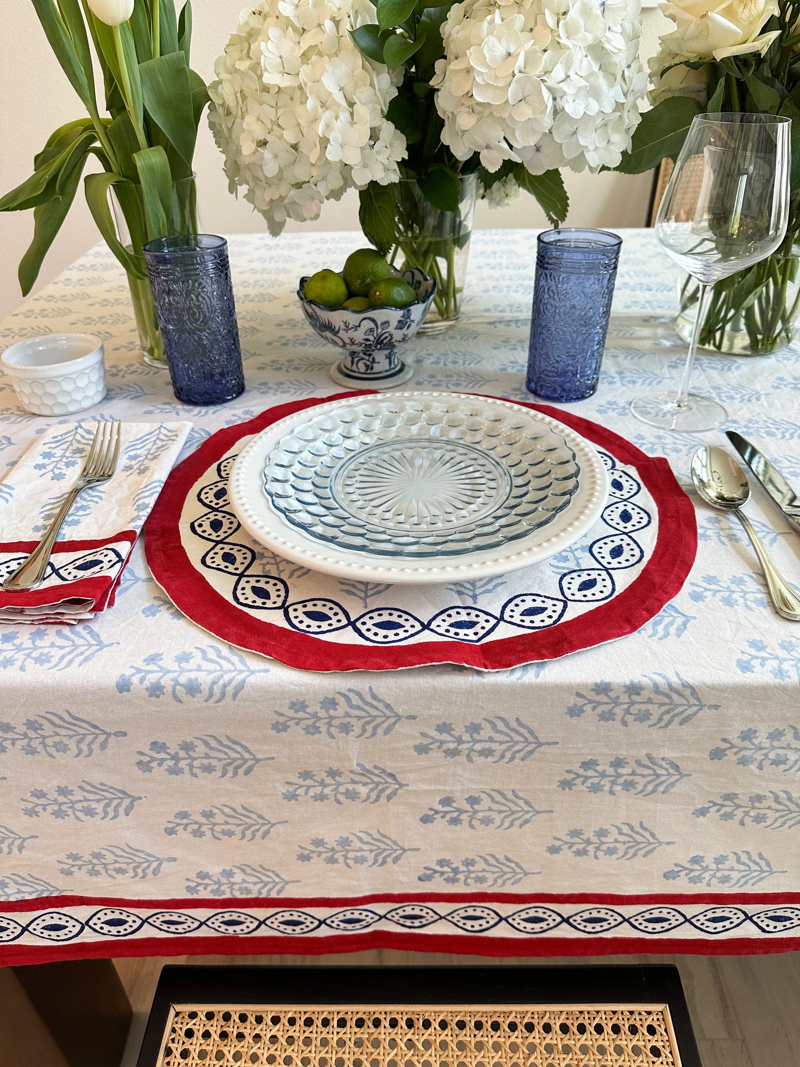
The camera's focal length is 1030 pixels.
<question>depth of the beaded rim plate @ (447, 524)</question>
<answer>73 cm.</answer>
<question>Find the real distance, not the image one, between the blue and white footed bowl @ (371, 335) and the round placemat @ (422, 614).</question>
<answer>34 cm.</answer>
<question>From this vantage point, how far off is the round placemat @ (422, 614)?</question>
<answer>68 cm.</answer>
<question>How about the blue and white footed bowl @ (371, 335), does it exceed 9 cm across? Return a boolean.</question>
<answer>True</answer>
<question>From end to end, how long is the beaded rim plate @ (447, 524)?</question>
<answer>27 cm.</answer>
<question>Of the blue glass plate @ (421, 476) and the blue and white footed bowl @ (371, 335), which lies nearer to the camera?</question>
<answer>The blue glass plate.</answer>
